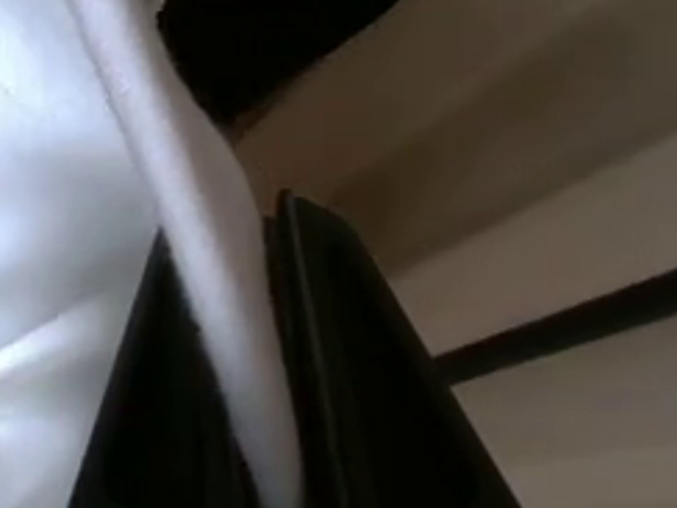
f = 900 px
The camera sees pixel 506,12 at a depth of 68.4 centimeters.
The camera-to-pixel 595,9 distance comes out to 64.1 centimeters.
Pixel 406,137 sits 80.6 centimeters from the camera.
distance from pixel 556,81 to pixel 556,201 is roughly 9.4 centimeters
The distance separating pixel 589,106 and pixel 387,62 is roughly 18.5 centimeters.
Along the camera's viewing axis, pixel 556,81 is 68.3 centimeters out.
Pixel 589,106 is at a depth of 67.3 centimeters.
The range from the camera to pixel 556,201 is 72.4 centimeters.
